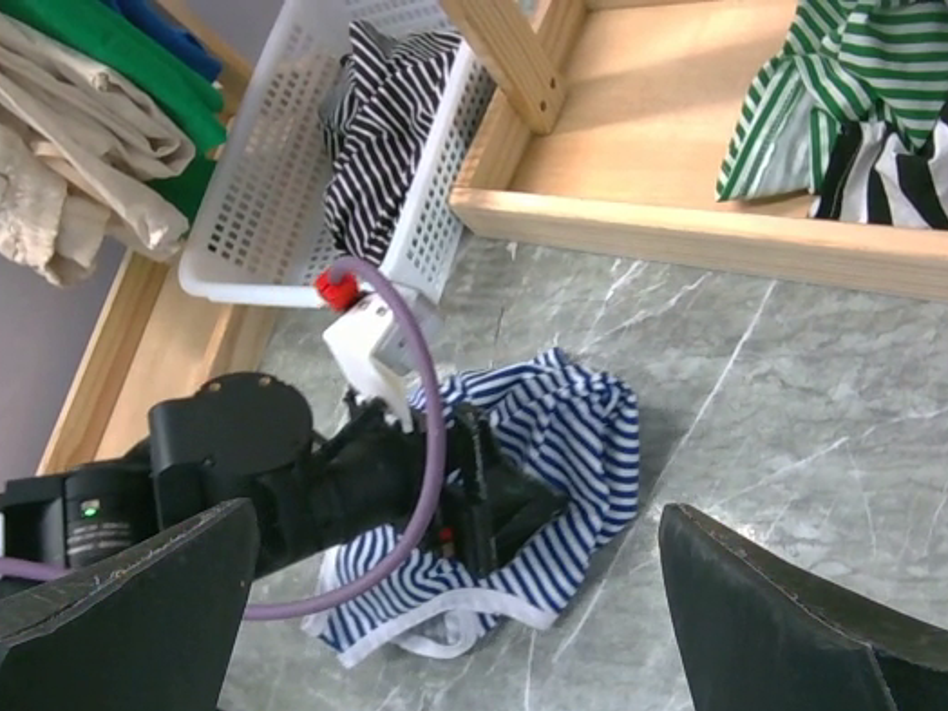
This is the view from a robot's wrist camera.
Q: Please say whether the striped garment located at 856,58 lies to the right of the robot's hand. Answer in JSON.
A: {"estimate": true}
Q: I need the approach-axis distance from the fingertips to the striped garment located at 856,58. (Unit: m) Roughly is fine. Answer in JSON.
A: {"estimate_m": 0.31}
